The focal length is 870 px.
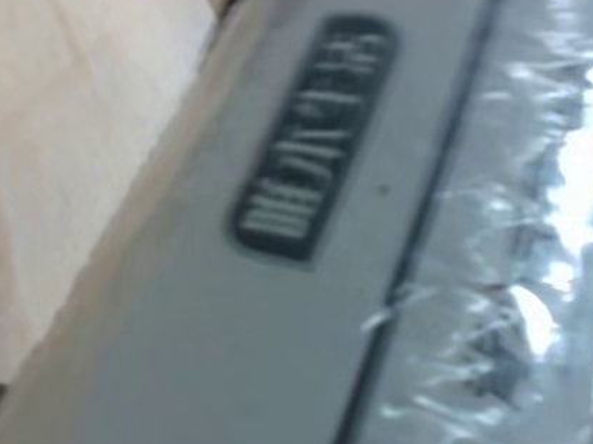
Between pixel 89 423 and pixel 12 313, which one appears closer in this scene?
pixel 89 423

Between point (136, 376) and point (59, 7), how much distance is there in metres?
0.451

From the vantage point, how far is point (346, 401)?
0.074 metres

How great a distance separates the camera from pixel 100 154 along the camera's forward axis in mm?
477

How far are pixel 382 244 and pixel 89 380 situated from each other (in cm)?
3.0

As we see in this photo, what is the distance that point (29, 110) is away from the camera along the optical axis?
0.430 m

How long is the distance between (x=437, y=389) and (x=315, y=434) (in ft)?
0.040

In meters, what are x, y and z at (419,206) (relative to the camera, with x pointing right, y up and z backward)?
(0.012, 0.002, -0.086)

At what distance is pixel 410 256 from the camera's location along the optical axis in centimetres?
8.3

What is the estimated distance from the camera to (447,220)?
0.282 feet

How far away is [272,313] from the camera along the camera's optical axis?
0.255 feet

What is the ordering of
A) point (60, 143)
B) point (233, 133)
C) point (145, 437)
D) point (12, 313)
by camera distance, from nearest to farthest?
point (145, 437), point (233, 133), point (12, 313), point (60, 143)

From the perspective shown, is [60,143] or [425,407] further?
[60,143]

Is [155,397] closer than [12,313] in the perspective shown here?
Yes

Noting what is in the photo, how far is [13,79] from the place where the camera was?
42.6 centimetres

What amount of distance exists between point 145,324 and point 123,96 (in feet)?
1.517

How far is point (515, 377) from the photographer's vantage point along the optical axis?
0.267 feet

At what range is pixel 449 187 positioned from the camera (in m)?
0.088

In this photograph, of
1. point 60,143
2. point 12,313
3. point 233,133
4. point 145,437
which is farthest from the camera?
point 60,143

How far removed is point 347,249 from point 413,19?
1.24 inches

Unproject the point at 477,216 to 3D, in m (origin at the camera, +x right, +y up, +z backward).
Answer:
(0.018, 0.001, -0.087)

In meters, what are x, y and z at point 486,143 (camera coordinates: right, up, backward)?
(0.020, 0.008, -0.092)
